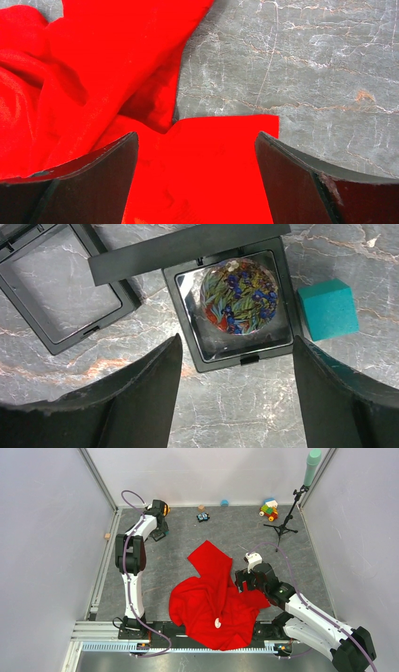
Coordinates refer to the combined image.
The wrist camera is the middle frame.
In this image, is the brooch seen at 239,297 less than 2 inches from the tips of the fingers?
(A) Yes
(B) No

(A) Yes

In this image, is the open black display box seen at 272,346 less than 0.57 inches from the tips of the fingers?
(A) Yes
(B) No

(B) No

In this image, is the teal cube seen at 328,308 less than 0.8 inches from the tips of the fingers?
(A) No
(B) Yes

(A) No

